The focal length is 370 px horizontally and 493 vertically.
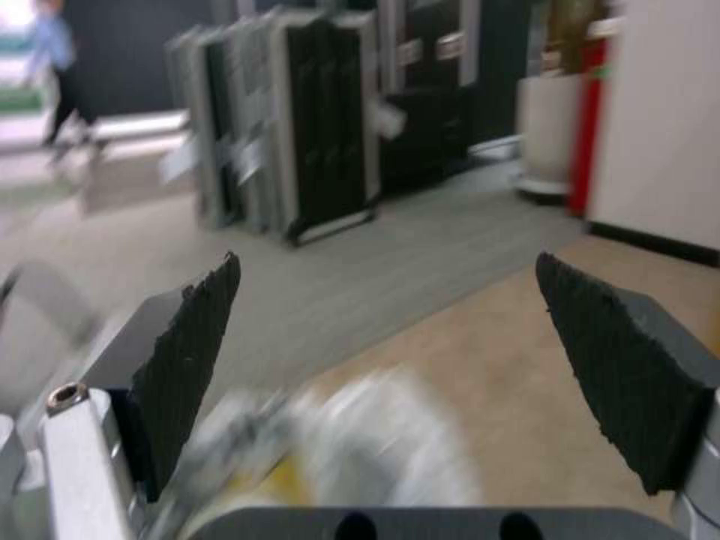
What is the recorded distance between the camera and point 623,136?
4.403ft

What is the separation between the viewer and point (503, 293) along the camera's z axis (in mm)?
1161

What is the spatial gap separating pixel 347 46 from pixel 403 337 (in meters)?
1.053

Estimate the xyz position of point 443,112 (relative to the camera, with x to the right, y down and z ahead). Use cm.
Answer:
(49.9, -71.9, 219.3)

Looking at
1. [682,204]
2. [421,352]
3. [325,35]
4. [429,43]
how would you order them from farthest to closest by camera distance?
1. [429,43]
2. [325,35]
3. [682,204]
4. [421,352]

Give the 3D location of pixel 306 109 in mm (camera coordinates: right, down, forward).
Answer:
(-235, -508, 1527)

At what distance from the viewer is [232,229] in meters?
2.079

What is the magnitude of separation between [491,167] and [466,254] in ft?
4.624

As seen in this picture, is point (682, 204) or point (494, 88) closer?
point (682, 204)

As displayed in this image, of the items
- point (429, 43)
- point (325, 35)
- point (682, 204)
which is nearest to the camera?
point (682, 204)

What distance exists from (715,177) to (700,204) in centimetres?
7.2

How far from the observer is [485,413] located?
30.17 inches

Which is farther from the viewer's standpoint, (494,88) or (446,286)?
(494,88)

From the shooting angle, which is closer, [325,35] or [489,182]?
[325,35]

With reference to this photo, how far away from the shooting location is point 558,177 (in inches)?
70.05

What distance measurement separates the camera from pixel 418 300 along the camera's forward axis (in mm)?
1204

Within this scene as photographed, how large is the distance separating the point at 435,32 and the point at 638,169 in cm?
135.7

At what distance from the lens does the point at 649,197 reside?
4.296 ft

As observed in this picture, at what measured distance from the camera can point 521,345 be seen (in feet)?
3.071

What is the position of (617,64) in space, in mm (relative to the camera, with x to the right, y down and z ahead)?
(945, -569, 1318)

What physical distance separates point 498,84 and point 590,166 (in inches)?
46.04

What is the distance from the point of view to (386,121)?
1.812 meters

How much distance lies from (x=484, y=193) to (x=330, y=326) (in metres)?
1.369
